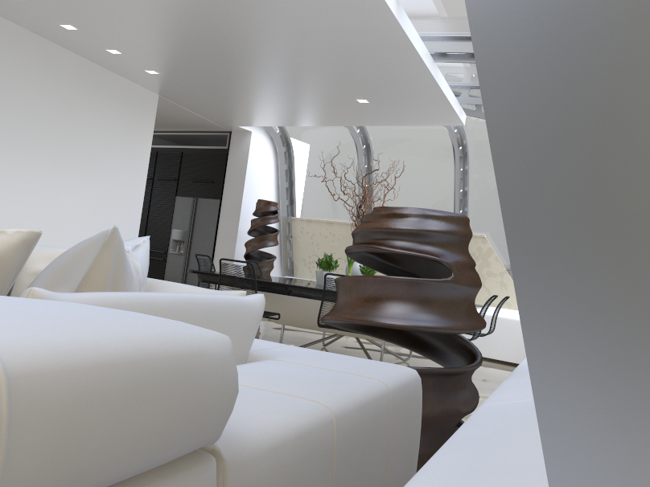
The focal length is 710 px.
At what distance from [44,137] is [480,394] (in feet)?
16.7

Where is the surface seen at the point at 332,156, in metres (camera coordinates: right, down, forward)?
(0.12, -1.38, 11.31)

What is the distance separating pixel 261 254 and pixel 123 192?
261cm

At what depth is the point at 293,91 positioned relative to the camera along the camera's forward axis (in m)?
8.12

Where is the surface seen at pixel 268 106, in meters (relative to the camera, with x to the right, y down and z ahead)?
(-0.73, -1.75, 9.09)

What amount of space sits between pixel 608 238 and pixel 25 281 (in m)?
1.84

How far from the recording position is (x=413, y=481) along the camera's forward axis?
111 cm

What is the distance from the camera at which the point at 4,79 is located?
681cm

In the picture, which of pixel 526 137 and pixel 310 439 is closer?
pixel 526 137

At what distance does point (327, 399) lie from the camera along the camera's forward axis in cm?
151

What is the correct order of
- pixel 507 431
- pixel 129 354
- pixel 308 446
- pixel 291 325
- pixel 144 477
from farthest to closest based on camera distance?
1. pixel 291 325
2. pixel 507 431
3. pixel 308 446
4. pixel 144 477
5. pixel 129 354

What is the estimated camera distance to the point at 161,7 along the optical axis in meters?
5.85

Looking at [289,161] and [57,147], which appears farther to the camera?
[289,161]

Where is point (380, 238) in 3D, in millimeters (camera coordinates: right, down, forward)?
(213, -20, 2777)

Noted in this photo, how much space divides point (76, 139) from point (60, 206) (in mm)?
777

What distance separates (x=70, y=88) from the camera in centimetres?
769

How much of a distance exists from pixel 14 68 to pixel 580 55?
7.42 metres

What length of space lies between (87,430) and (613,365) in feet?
1.60

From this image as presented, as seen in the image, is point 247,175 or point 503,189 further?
point 247,175

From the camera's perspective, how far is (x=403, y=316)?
2.64 meters

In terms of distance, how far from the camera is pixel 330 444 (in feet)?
4.61

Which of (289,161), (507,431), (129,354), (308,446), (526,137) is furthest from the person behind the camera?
(289,161)

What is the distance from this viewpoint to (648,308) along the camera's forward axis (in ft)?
1.30
